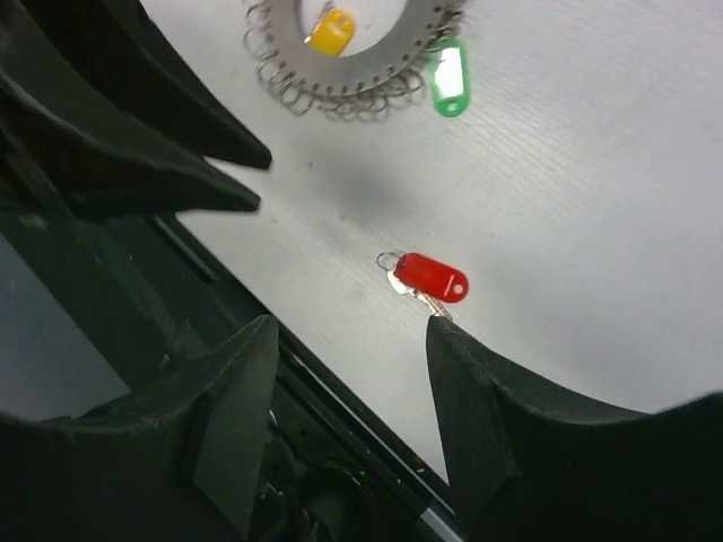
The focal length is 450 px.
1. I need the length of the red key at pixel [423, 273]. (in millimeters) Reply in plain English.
The object referred to as the red key at pixel [423, 273] is roughly 48 millimeters long.
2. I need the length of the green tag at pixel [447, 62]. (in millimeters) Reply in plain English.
The object referred to as the green tag at pixel [447, 62] is roughly 48 millimeters long.
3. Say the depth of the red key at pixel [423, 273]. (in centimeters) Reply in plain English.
The z-distance from the camera to the red key at pixel [423, 273] is 28.8 centimeters.
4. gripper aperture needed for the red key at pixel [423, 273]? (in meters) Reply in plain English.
The width across the red key at pixel [423, 273] works out to 0.021 meters.
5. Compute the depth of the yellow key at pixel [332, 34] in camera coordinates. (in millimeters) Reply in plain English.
Along the camera's viewing axis, the yellow key at pixel [332, 34] is 306 millimeters out.
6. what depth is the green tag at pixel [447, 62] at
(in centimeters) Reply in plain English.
The camera sees the green tag at pixel [447, 62] at a depth of 27.9 centimeters.
